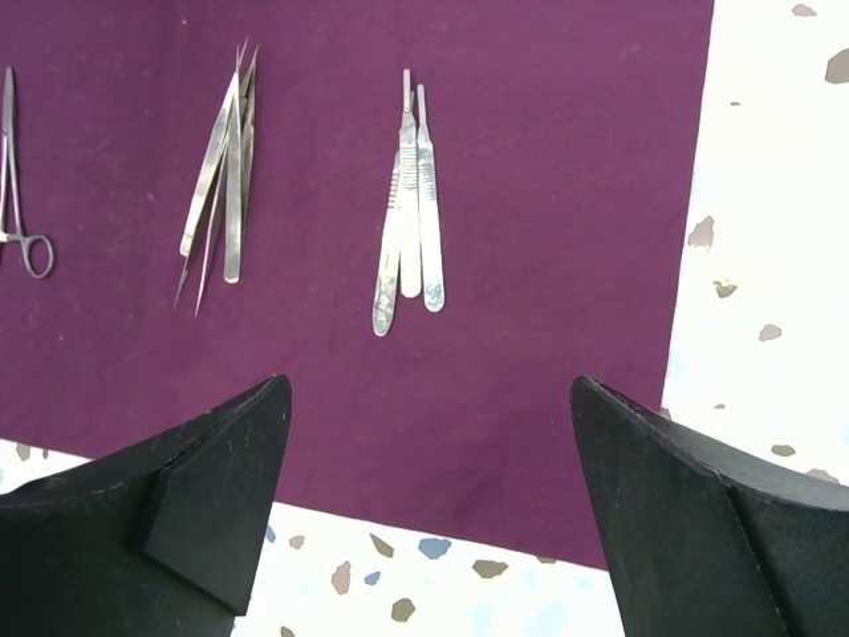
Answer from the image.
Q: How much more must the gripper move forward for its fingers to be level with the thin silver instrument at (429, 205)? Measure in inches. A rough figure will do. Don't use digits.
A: six inches
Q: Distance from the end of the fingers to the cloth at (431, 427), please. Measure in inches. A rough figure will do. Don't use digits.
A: six inches
